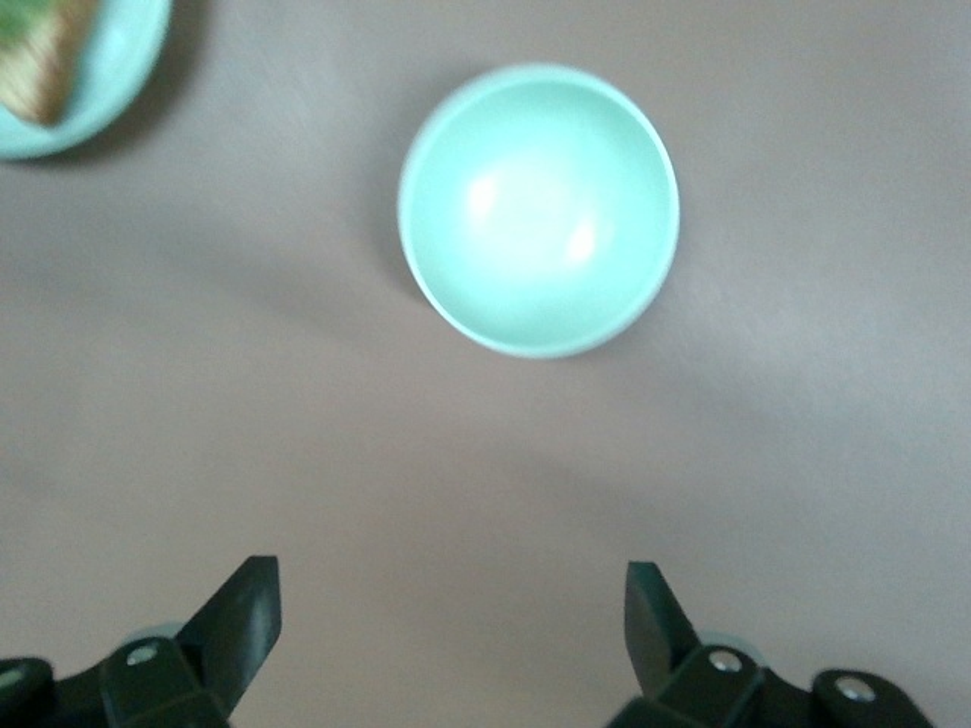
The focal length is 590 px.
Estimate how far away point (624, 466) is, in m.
0.380
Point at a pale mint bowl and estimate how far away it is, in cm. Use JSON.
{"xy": [539, 205], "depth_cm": 33.1}
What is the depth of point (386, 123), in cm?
32.6
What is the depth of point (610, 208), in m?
0.321
